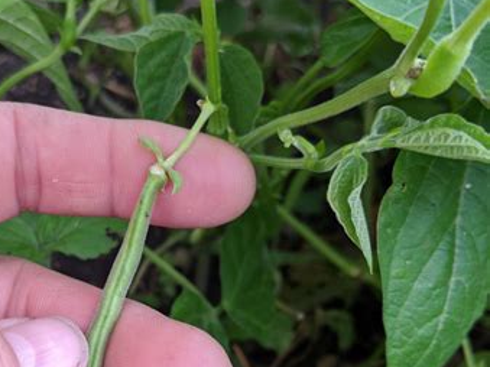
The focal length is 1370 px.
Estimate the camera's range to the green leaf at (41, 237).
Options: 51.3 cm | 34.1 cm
34.1 cm
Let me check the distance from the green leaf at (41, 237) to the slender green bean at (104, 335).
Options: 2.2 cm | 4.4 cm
4.4 cm
